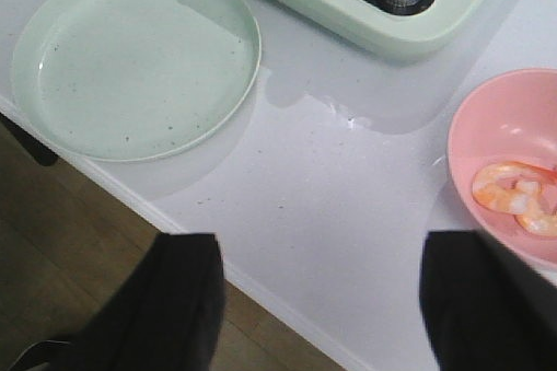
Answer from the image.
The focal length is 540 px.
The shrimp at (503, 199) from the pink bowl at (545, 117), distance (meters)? 0.07 meters
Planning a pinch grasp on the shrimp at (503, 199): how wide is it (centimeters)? 4 centimeters
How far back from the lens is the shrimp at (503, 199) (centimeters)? 36 centimeters
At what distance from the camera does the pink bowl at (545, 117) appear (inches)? 15 inches
